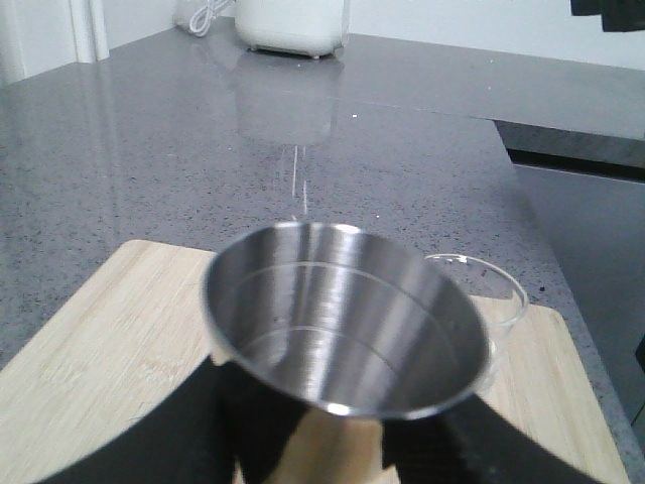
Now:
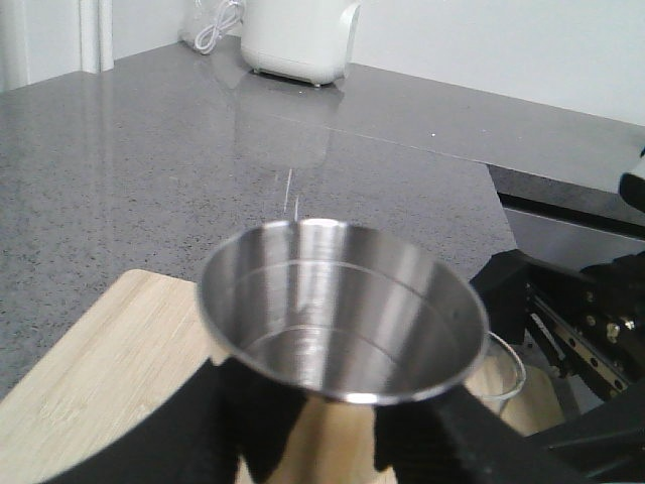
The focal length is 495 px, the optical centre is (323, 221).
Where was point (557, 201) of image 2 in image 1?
[570, 152]
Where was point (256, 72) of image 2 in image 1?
[253, 49]
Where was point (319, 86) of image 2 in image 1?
[318, 57]
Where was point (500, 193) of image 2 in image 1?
[508, 147]
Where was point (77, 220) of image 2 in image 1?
[77, 200]
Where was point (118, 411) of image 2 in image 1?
[119, 372]
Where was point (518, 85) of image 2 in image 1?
[524, 41]
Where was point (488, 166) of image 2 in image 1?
[495, 122]
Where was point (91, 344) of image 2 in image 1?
[91, 311]
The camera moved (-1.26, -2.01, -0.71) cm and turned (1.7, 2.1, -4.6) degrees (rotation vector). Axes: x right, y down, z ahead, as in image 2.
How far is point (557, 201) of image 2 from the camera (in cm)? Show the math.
Match in image 1: (570, 152)
Lens distortion: small
Without the rotation = (570, 152) rotated by (-1.7, -2.1, 4.6) degrees = (551, 187)
Shift in y = 187 - 201 = -14 px
Pixels from centre = 187 - 221 = -34 px
Depth = (focal length · move down - pixels from centre · move ahead) / shift = (495 · (-2.01) - (-34) · (-0.71)) / (-14) = (-994.95 - 24.14) / (-14) = -1019.09 / (-14) = 72.8 cm
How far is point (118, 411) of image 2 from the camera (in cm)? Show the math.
Match in image 1: (119, 372)
Lens distortion: small
Without the rotation = (119, 372) rotated by (-1.7, -2.1, 4.6) degrees = (83, 373)
Shift in y = 373 - 411 = -38 px
Pixels from centre = 373 - 221 = 152 px
Depth = (focal length · move down - pixels from centre · move ahead) / shift = (495 · (-2.01) - 152 · (-0.71)) / (-38) = (-994.95 - (-107.92)) / (-38) = -887.03 / (-38) = 23.3 cm
